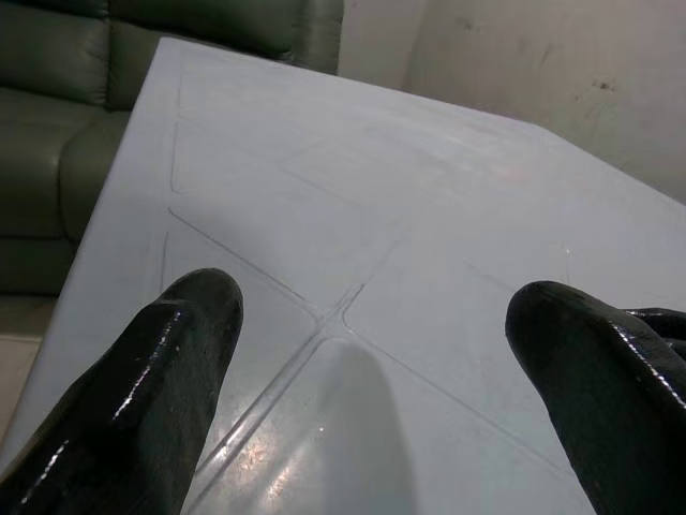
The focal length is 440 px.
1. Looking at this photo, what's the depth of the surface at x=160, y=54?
Close to 54.8 centimeters.
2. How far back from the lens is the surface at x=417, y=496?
Roughly 12.5 centimeters.
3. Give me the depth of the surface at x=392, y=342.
Somewhere near 18.2 centimeters.
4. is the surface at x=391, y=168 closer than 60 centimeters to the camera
Yes
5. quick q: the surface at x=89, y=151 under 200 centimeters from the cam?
Yes
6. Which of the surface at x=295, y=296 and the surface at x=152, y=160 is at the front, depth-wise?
The surface at x=295, y=296 is closer to the camera.
